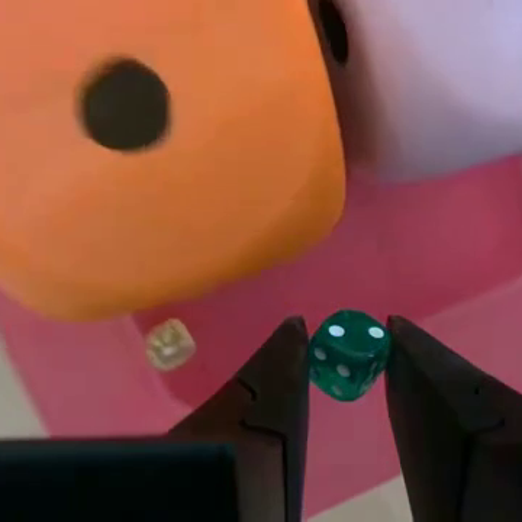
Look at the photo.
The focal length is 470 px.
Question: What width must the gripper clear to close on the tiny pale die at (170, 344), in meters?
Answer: ~0.016 m

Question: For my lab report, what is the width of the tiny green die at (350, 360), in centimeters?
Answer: ~1.5 cm

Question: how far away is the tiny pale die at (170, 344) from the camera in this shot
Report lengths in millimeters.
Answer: ~161 mm

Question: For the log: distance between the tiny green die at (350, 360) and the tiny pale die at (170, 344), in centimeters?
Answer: ~8.6 cm

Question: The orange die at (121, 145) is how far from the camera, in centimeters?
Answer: ~8.2 cm

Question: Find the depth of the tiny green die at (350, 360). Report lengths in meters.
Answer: ~0.095 m

